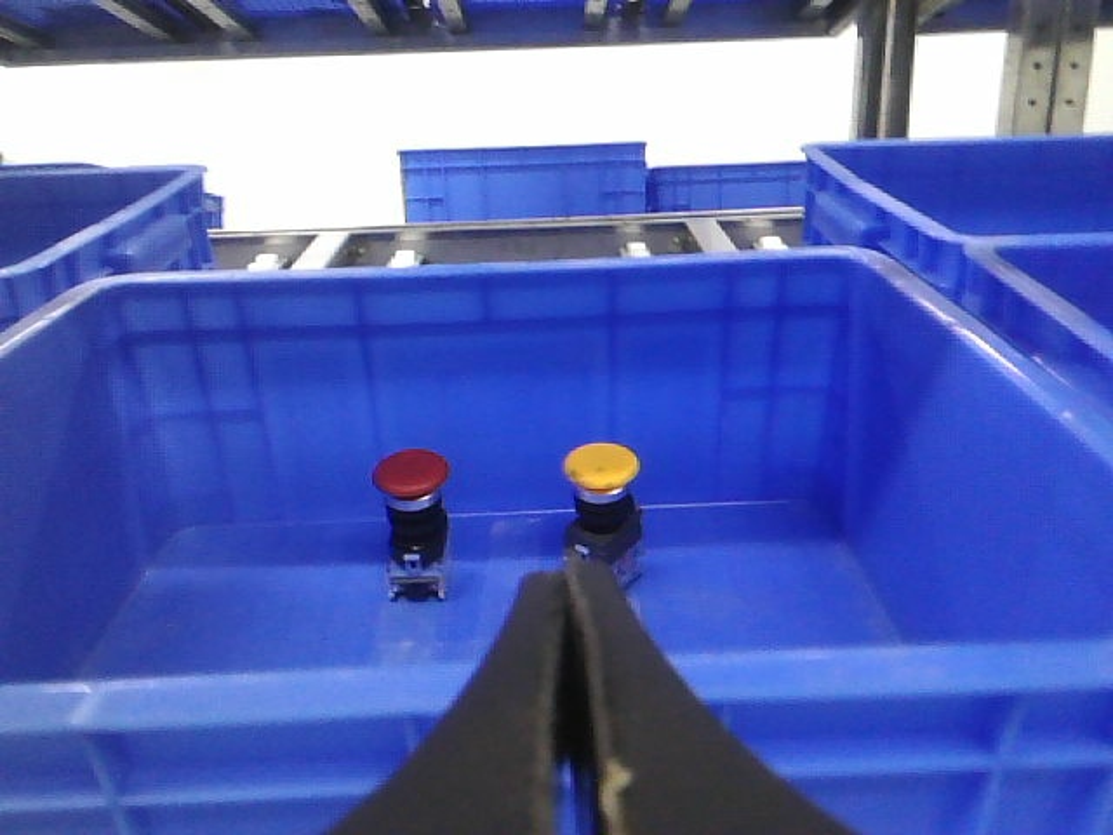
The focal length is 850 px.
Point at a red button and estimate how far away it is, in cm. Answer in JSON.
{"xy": [414, 475], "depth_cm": 43.5}
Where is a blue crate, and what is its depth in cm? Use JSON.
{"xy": [974, 672], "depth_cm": 18.5}
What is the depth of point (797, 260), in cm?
46.5
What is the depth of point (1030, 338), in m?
0.392
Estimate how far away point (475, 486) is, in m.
0.520
